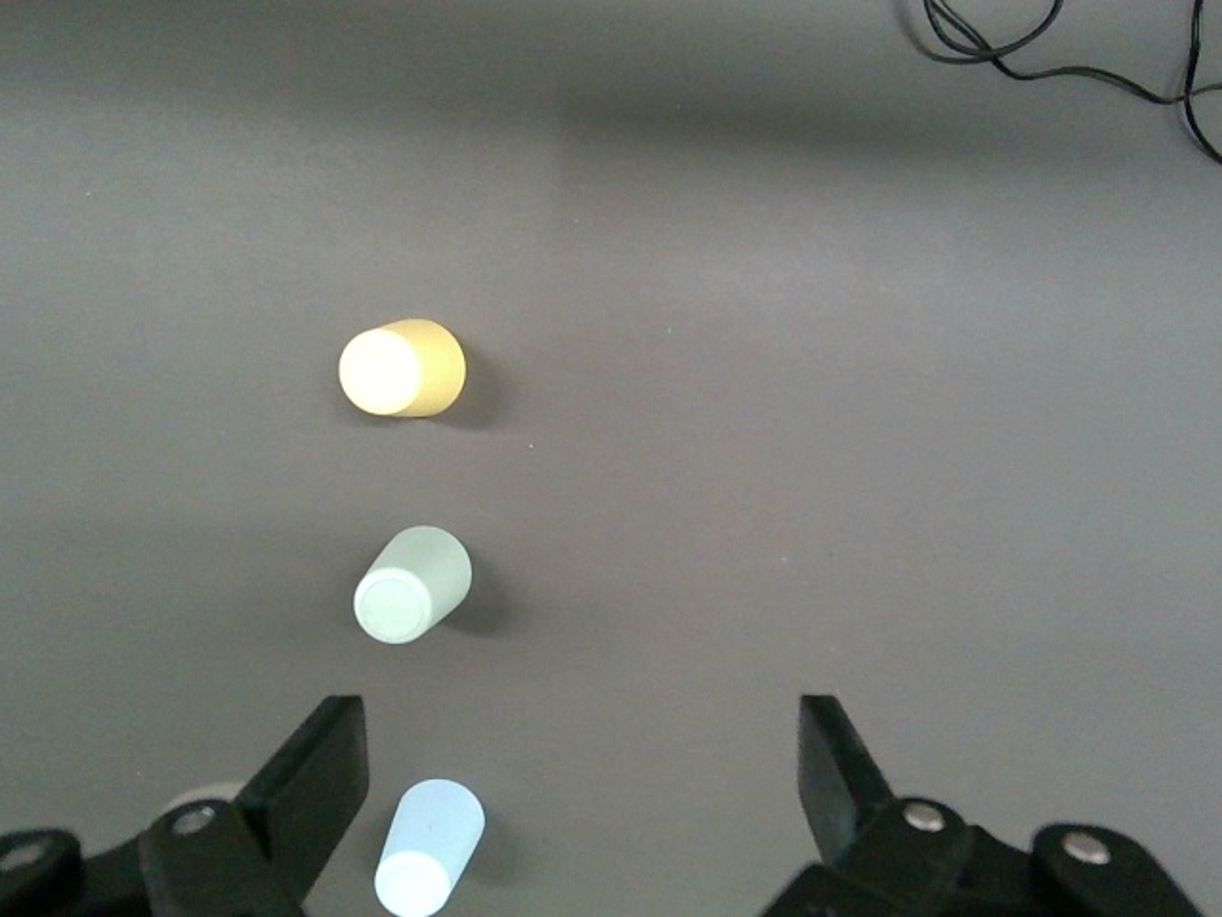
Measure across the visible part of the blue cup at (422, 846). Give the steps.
Real size ~ 6.6 cm
Opposite edges: (389, 830), (465, 867)
Size in the image = sqrt((465 - 389)**2 + (867 - 830)**2) = 85 px
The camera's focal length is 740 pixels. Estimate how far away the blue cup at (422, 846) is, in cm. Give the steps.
Depth = focal length * real size / size in the image = 740 * 6.6 / 85 = 57.5 cm
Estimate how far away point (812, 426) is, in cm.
57.9
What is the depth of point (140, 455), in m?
0.59
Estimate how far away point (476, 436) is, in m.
0.59
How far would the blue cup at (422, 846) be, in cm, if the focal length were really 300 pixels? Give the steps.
Depth = focal length * real size / size in the image = 300 * 6.6 / 85 = 23.3 cm
